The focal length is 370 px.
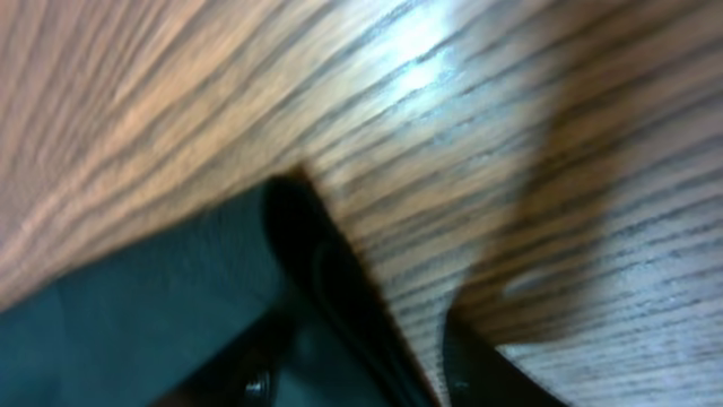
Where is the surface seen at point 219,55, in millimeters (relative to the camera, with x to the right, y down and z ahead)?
(-34, -36, 89)

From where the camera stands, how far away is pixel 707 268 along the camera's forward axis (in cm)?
7.0

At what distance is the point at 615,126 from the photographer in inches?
2.59

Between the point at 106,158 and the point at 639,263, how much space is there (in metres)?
0.149

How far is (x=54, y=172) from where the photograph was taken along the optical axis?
13.2cm

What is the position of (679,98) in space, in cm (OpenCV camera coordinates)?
(5.4, -1.7, 6.1)

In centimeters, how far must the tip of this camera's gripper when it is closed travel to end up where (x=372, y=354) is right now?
0.9

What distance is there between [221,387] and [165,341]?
0.287 ft

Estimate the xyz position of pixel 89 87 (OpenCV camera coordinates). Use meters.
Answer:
(-0.080, -0.034, 0.109)

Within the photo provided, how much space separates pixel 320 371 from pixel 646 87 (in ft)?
0.331

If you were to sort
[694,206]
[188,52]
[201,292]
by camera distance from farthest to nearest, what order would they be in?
[201,292] > [188,52] > [694,206]

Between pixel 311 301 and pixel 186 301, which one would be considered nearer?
pixel 311 301

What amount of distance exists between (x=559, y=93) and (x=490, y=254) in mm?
37

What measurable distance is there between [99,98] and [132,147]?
0.054ft

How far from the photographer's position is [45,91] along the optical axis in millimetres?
116

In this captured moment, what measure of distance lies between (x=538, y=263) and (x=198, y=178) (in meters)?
0.093

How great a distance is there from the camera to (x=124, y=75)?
102 mm

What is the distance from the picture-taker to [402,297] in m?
0.098

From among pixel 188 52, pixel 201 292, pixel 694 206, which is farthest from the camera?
pixel 201 292

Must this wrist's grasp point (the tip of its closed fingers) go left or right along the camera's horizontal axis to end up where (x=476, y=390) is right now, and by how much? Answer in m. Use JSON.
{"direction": "right", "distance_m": 0.023}

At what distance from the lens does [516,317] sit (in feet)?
0.289

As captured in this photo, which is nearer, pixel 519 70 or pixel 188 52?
pixel 519 70

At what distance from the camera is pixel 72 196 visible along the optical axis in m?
0.133

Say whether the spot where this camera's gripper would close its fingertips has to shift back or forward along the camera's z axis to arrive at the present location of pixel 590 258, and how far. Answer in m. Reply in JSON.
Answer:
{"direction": "back", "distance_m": 0.018}

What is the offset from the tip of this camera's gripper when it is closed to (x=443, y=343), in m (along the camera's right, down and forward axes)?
(0.022, 0.001, -0.002)

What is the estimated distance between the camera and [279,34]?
0.081 m
